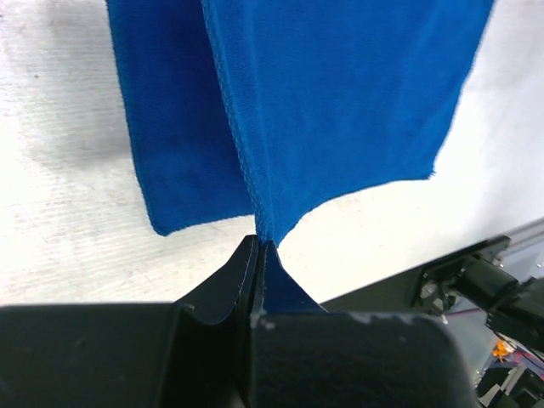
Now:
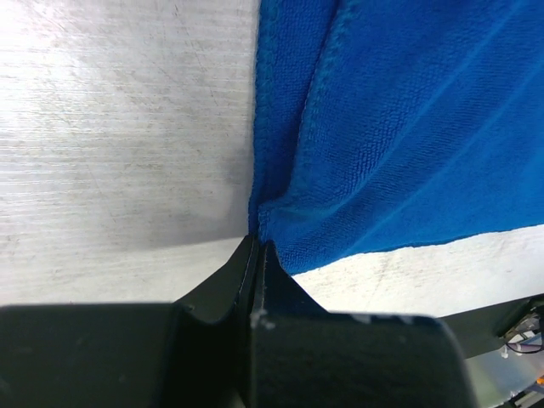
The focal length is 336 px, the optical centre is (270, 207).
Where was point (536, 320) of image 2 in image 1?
[435, 286]
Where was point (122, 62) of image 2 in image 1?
[33, 145]
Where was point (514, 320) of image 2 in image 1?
[416, 289]
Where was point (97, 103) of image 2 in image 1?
[22, 169]
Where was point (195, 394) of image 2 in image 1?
on the gripper
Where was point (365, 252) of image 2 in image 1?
hidden
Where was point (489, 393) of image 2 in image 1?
hidden
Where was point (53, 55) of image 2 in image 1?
out of view
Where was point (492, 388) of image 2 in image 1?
hidden
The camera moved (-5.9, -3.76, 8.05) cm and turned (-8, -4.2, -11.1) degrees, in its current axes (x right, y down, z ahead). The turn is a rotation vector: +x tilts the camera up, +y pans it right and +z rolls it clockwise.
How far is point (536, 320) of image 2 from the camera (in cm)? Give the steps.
Match in image 1: (435, 286)
Lens distortion: small
Corrected for the turn = (435, 286) rotated by (8, 4.2, 11.1) degrees = (447, 273)
Shift in x = 447 - 536 = -89 px
Pixels from centre = 447 - 270 = 177 px
Depth = (focal length * move right - pixels from centre * move ahead) / shift = (336 * (-5.9) - 177 * 8.05) / (-89) = (-1982.4 - 1424.85) / (-89) = -3407.25 / (-89) = 38.3 cm
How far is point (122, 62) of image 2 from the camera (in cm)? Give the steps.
Match in image 1: (33, 145)
Lens distortion: small
Corrected for the turn = (33, 145) rotated by (8, 4.2, 11.1) degrees = (79, 56)
Shift in x = 79 - 122 = -43 px
Pixels from centre = 79 - 270 = -191 px
Depth = (focal length * move right - pixels from centre * move ahead) / shift = (336 * (-5.9) - (-191) * 8.05) / (-43) = (-1982.4 - (-1537.55)) / (-43) = -444.85 / (-43) = 10.3 cm
